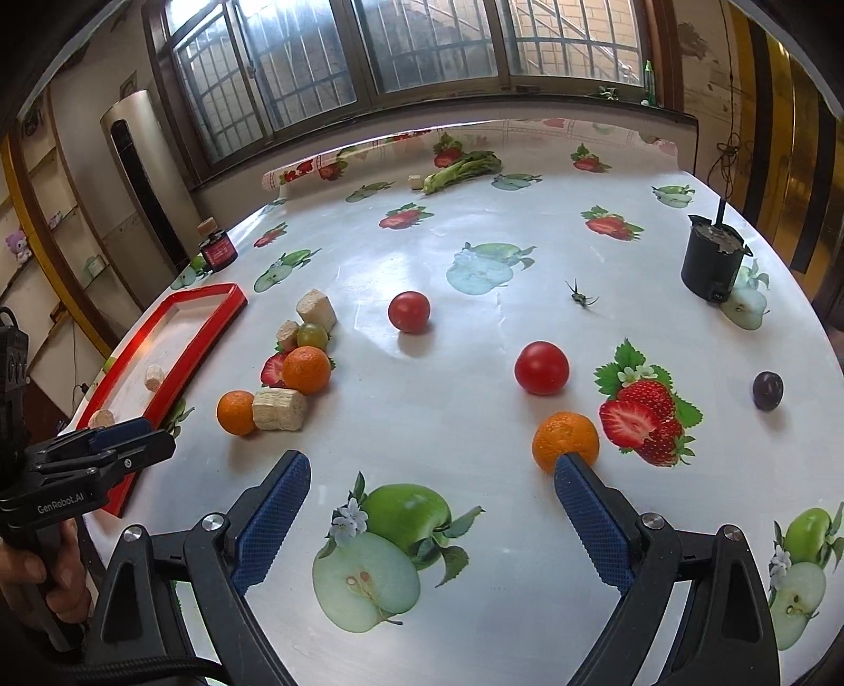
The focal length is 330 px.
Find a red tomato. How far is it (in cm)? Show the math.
Location: (540, 365)
Endpoints: (519, 355), (565, 382)
Size in the image = sqrt((565 - 519)^2 + (382 - 355)^2) = 53 px
True size: about 3.1 cm
Distance = focal length * true size / size in the image = 330 * 3.1 / 53 = 19.3 cm
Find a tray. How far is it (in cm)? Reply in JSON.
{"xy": [174, 339], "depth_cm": 33.8}
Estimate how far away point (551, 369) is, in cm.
17.6
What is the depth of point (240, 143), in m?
1.464
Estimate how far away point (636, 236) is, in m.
0.290
